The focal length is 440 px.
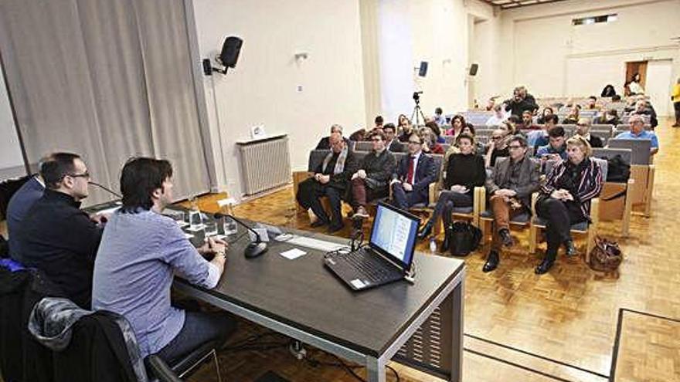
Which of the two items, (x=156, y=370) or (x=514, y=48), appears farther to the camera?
(x=514, y=48)

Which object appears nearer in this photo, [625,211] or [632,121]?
[625,211]

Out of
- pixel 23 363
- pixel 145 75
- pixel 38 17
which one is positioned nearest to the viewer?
pixel 23 363

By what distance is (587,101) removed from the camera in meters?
10.8

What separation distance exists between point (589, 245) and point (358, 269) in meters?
2.50

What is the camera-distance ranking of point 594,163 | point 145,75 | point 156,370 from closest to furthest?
1. point 156,370
2. point 594,163
3. point 145,75

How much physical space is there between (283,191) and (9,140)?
352 cm

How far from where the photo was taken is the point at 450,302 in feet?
6.62

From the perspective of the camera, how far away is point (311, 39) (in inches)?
289

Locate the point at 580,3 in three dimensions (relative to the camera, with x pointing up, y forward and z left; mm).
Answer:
(6289, 14742, -8062)

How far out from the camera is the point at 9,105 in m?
4.27

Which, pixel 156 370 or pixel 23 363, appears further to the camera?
pixel 23 363

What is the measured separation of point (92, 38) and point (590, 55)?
15650mm

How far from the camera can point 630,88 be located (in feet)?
45.3

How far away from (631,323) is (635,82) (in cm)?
1469

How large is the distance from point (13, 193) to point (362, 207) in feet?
10.8

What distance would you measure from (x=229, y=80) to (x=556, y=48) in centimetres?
1371

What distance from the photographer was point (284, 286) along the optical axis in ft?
6.09

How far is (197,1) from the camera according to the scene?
5594 mm

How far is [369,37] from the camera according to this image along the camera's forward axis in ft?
29.9

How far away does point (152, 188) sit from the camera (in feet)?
5.90

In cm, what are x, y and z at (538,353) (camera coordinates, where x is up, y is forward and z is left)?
(-91, 245, -111)

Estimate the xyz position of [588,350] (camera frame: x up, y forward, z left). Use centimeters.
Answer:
(-89, 246, -139)
